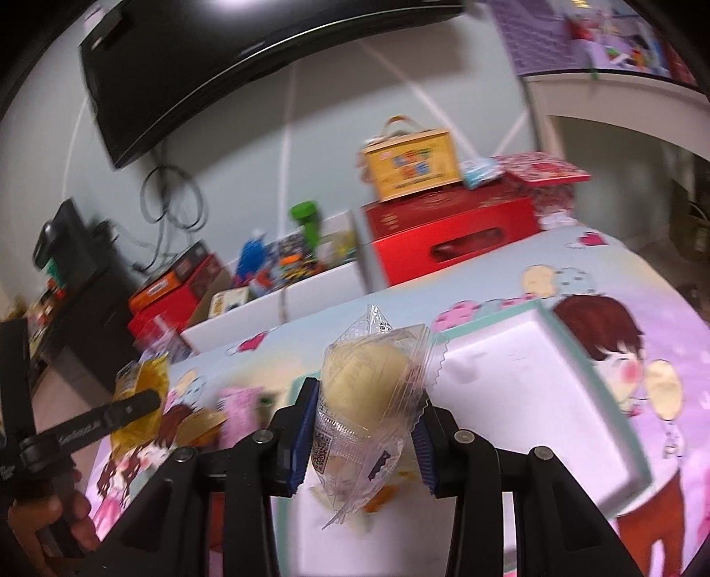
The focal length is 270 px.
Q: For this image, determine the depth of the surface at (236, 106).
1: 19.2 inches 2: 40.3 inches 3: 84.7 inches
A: 1
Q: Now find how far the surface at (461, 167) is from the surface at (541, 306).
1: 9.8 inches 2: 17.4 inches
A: 2
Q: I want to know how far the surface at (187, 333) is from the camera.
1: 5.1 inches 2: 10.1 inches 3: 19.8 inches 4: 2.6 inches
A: 3
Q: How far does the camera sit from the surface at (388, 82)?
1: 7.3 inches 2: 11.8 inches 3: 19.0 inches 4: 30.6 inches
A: 3
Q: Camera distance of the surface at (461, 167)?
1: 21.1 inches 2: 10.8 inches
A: 1
